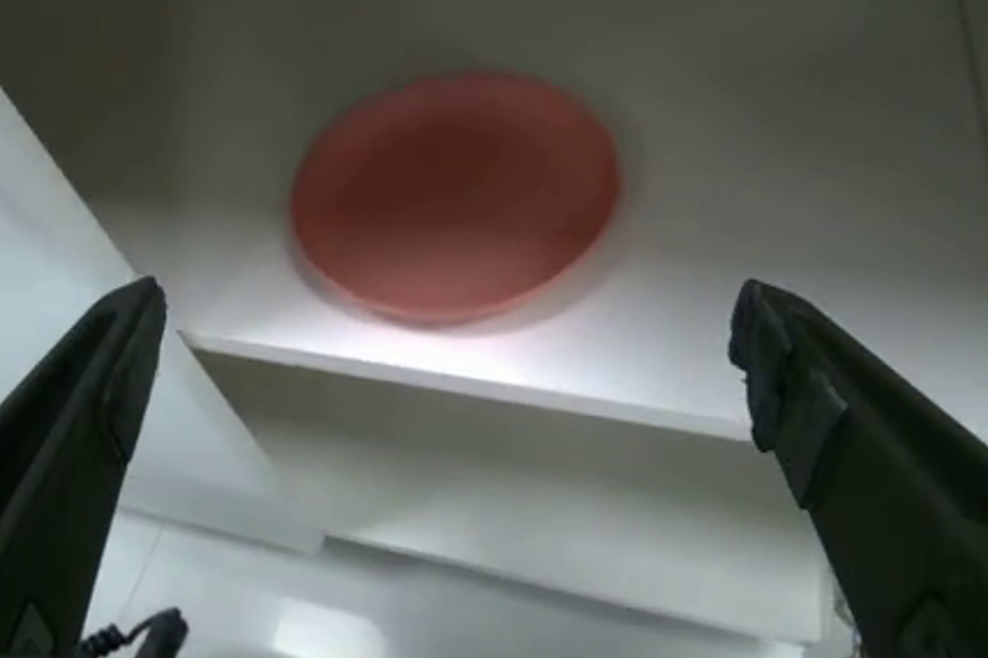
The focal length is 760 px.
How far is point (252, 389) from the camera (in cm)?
66.9
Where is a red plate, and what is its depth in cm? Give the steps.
Position in the image: (458, 181)
Endpoints: (300, 249), (613, 144)
Size in the image = √((613 - 300)² + (249 - 144)²) = 330 px
Physical size ≈ 15.5 cm
Distance = focal length × physical size / size in the image = 760 × 15.5 / 330 = 35.7 cm
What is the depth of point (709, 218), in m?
0.344
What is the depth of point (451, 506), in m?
0.585
